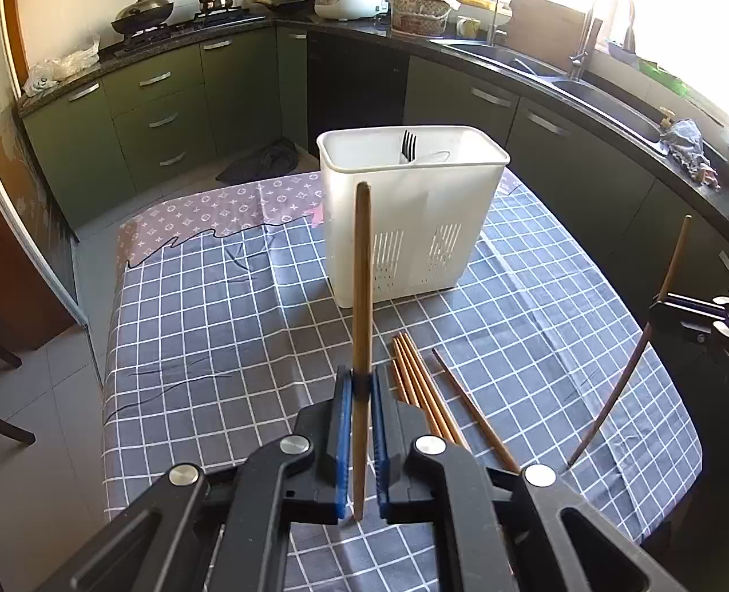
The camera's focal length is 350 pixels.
<question>I need to know which is nearer the camera, point (403, 273) or point (593, 219). Answer in a sentence.</question>
<answer>Point (403, 273) sits closer.</answer>
<question>I want to know how far point (301, 287) is from the camera. Roughly is fine. Answer in a sentence.</question>
<answer>The camera is 36 centimetres from point (301, 287).</answer>
<question>distance camera point (391, 307)
Roughly is fine. Tell me briefly.</question>
<answer>Roughly 35 centimetres.</answer>
<question>Now determine: point (484, 242) or point (232, 108), which is farther from the camera? Answer in a sentence.</question>
<answer>Point (232, 108) is the more distant one.</answer>
<question>What's the camera's distance to point (127, 413)? Roughly is fine. Tell me briefly.</question>
<answer>25 centimetres.</answer>
<question>how far away is point (232, 108) from point (301, 287)
Roughly is fine. Tell me briefly.</question>
<answer>Around 161 centimetres.</answer>
